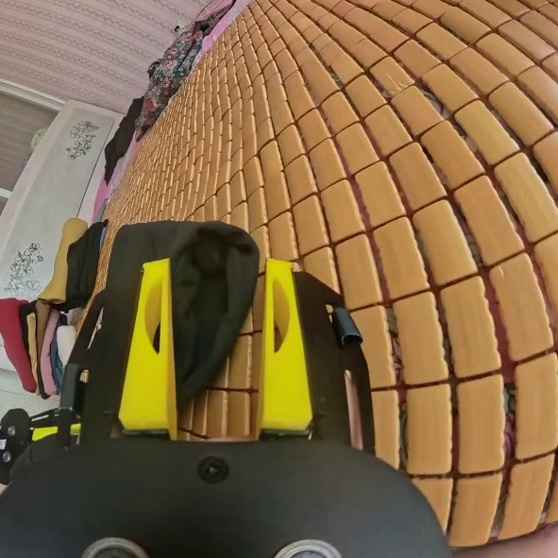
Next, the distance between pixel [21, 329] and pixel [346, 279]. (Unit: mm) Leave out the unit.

1022

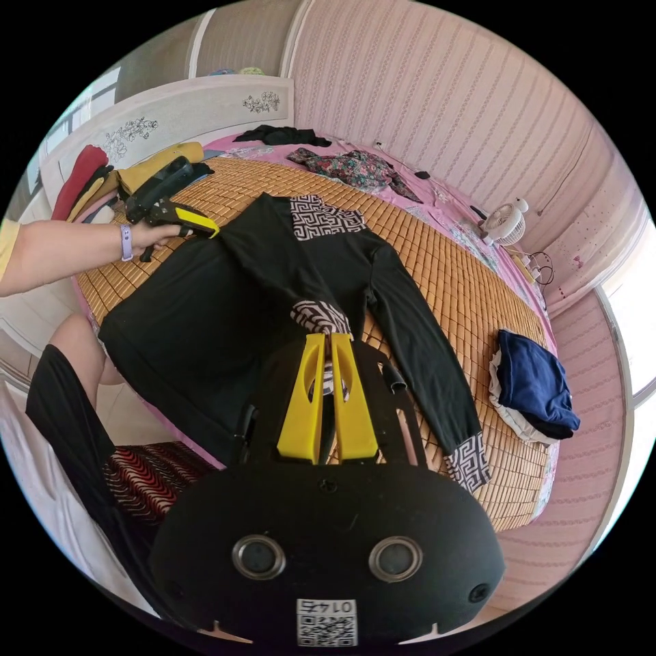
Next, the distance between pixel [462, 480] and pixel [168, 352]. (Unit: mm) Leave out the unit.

542

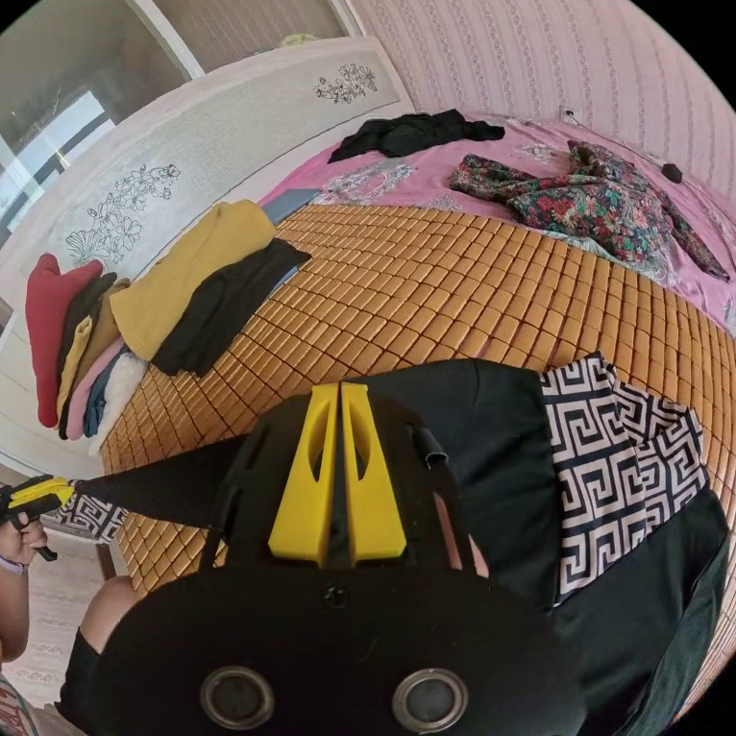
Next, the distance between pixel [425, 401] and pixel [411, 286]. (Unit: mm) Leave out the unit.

181

